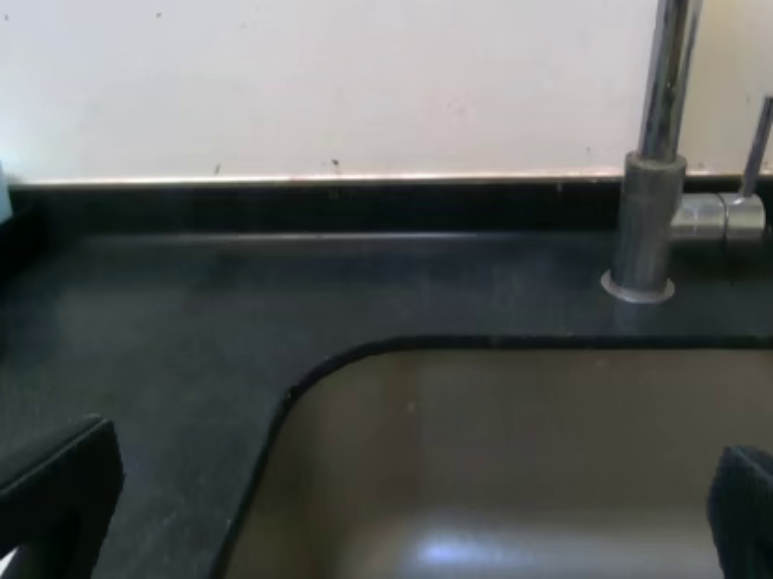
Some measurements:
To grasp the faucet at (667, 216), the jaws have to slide right.
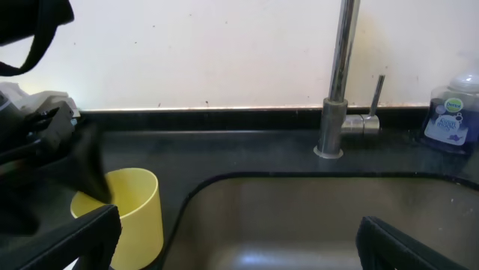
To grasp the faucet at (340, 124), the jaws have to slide right.
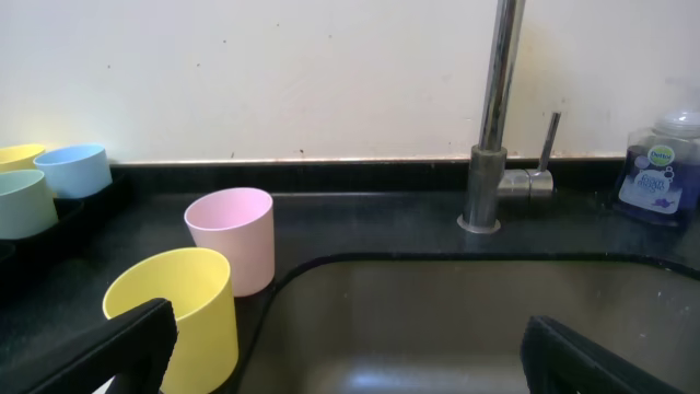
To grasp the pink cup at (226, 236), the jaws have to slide left.
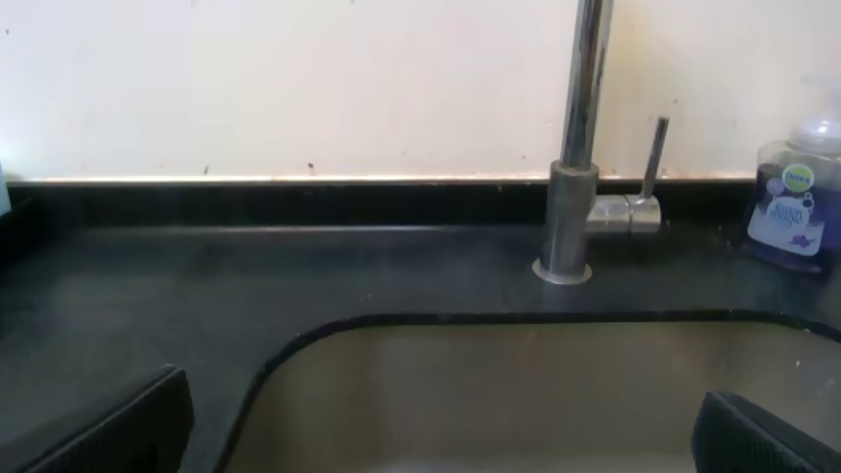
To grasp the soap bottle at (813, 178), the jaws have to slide right.
